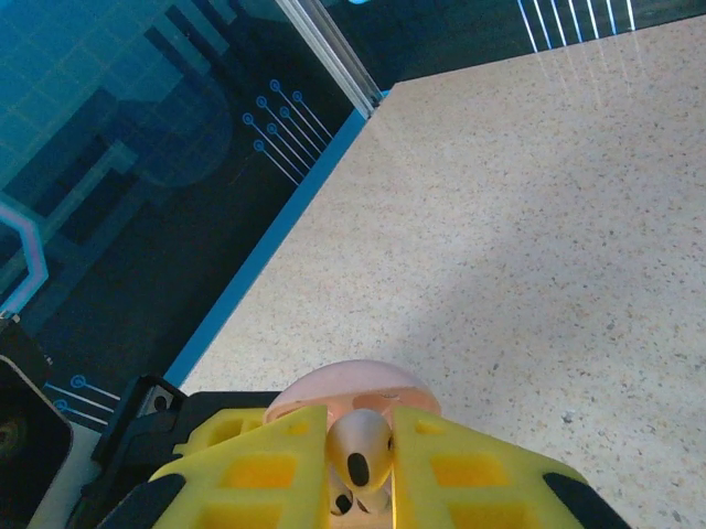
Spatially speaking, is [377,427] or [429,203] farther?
[429,203]

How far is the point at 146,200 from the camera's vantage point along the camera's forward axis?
1.974 ft

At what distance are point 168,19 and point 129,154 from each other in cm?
19.3

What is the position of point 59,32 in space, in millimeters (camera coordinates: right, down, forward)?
(-354, -283, 511)

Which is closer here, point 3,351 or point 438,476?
point 438,476

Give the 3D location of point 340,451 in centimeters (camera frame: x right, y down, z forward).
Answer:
(-0.3, 3.4, 8.1)

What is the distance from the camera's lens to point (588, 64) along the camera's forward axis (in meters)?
0.476

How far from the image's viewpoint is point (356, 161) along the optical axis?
66.2 cm

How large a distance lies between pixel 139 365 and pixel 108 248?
6.97 inches

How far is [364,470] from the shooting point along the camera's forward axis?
0.079 m

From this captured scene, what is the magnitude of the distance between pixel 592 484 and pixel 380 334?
217mm

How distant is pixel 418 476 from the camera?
0.205ft

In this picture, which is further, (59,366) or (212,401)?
(59,366)

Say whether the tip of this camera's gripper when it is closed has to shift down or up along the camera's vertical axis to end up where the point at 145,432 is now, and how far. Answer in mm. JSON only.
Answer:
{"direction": "down", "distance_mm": 18}

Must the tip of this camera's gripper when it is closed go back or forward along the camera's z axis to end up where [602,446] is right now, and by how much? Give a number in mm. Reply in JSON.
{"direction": "forward", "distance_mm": 171}

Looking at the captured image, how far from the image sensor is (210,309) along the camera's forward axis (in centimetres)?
68.6

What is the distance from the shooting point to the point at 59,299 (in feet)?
1.814

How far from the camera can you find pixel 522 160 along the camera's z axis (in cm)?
45.0

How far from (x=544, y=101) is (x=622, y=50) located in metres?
0.091

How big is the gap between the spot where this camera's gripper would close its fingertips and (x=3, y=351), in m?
0.095

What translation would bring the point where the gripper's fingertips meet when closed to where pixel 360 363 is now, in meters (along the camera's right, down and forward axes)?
(0.000, -0.009, 0.025)

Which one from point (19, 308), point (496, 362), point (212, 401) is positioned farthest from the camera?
point (19, 308)

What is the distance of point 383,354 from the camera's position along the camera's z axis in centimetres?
41.0

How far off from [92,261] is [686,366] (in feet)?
2.093

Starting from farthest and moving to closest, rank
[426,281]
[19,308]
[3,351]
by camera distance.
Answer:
1. [19,308]
2. [426,281]
3. [3,351]

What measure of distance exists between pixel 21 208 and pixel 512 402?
580 millimetres

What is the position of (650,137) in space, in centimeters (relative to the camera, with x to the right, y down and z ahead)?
(25.8, -11.5, 37.3)
